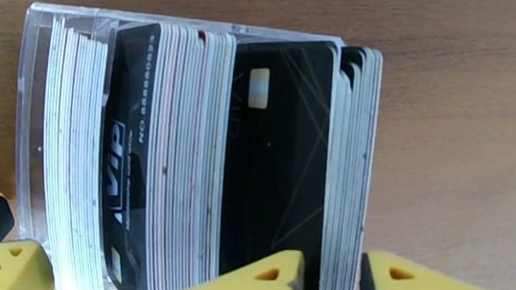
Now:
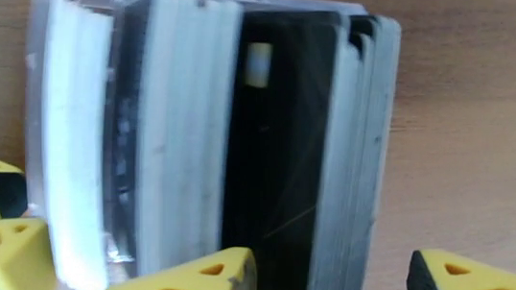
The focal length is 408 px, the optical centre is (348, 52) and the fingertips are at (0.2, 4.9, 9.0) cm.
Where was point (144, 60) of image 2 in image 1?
[150, 88]
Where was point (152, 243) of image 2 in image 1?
[158, 258]
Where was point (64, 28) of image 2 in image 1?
[63, 54]
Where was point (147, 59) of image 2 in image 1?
[153, 86]
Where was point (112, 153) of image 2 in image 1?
[104, 174]
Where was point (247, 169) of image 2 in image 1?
[239, 185]
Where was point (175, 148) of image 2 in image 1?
[178, 168]
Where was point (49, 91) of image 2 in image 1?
[48, 116]
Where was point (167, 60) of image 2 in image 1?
[170, 88]
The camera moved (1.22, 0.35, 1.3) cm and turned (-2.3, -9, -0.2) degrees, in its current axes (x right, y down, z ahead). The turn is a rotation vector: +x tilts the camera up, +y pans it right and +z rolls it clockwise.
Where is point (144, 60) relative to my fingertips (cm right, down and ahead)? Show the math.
Match in image 1: (150, 88)
Lens distortion: small
Corrected for the turn = (150, 88) rotated by (2.3, 9, 0.2) degrees = (224, 69)
Disparity in x = 224 - 144 = 80 px
Pixels from centre = 224 - 348 = -124 px
Depth = (focal length · move right - pixels from centre · move ahead) / disparity = (408 · 1.22 - (-124) · 1.3) / 80 = (497.76 - (-161.2)) / 80 = 658.96 / 80 = 8.2 cm
Right of the camera ≈ -4.6 cm
Down from the camera ≈ 0.2 cm
Offset = (right, down, depth) - fingertips = (-4.6, 0.2, 8.2) - (0.2, 4.9, 9.0) = (-4.8, -4.7, -0.8) cm
Between the fingers? no
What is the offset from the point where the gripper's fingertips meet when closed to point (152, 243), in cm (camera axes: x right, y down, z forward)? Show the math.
Match in image 1: (158, 258)
Lens distortion: small
Corrected for the turn = (158, 258) rotated by (2.3, 9, 0.2) degrees = (233, 226)
Disparity in x = 233 - 152 = 81 px
Pixels from centre = 233 - 348 = -115 px
Depth = (focal length · move right - pixels from centre · move ahead) / disparity = (408 · 1.22 - (-115) · 1.3) / 81 = (497.76 - (-149.5)) / 81 = 647.26 / 81 = 8.0 cm
Right of the camera ≈ -4.7 cm
Down from the camera ≈ 4.6 cm
Offset = (right, down, depth) - fingertips = (-4.7, 4.6, 8.0) - (0.2, 4.9, 9.0) = (-4.9, -0.3, -1.0) cm
Between the fingers? maybe
